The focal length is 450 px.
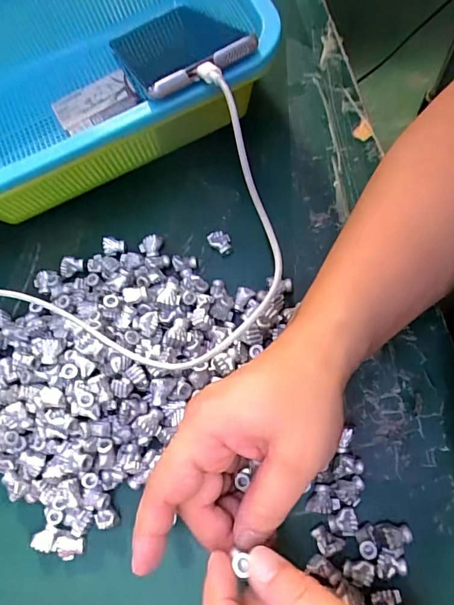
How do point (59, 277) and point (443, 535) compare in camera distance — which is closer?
point (443, 535)

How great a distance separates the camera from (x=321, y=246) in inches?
12.93

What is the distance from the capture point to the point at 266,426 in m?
0.198

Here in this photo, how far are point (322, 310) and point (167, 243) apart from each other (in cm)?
15.6

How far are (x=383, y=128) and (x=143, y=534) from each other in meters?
1.293

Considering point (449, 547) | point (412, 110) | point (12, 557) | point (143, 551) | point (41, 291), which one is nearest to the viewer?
point (143, 551)

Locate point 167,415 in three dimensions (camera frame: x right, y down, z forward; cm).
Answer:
(-3.8, 7.2, 28.8)

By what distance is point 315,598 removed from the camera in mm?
181

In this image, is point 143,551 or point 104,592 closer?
point 143,551

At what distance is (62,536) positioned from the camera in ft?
0.926

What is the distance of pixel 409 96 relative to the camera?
3.953 ft

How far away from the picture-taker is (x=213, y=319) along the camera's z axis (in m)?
0.313

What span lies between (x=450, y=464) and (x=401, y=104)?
3.910 feet

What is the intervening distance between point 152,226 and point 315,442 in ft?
0.750

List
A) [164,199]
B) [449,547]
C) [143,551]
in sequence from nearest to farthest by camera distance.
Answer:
1. [143,551]
2. [449,547]
3. [164,199]

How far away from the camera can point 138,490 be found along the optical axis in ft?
0.943

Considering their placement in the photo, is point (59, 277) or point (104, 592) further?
point (59, 277)

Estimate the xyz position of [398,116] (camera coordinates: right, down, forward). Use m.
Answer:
(0.476, -0.518, 1.248)

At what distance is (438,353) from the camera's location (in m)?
0.294

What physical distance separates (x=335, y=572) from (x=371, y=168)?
27.8 centimetres

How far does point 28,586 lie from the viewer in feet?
0.935

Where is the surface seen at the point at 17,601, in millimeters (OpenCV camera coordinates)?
(-132, 188, 283)

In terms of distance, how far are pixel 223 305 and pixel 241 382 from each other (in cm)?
10.6
